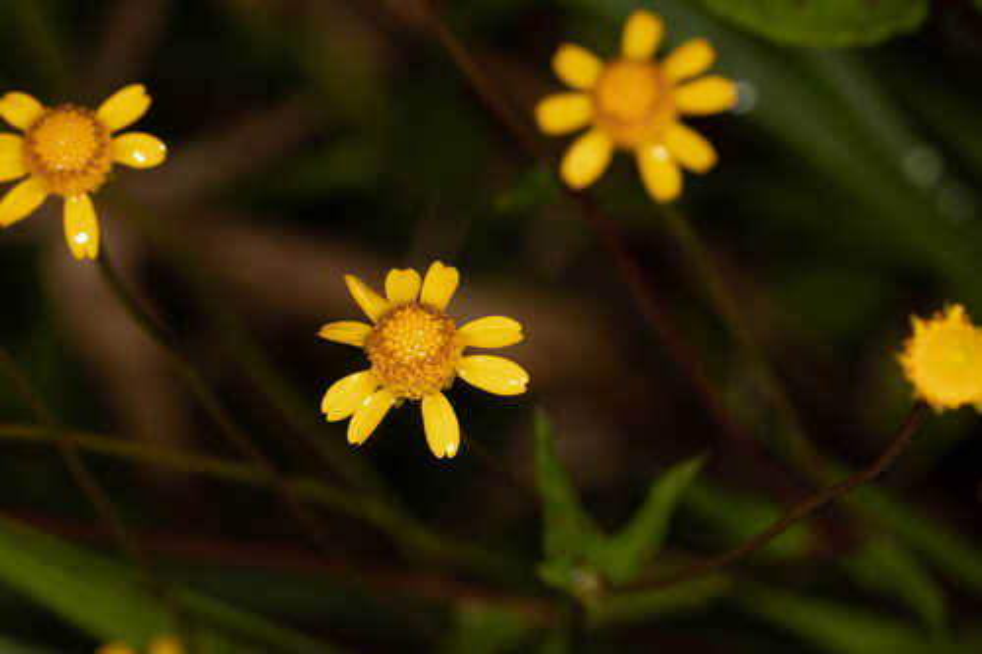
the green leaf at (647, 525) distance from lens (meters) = 0.115
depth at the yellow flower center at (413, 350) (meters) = 0.107
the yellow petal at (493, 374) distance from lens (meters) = 0.109
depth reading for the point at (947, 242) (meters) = 0.145
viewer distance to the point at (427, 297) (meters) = 0.110
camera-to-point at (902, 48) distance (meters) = 0.151
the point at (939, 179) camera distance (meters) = 0.154
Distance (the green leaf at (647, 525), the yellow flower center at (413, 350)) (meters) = 0.023
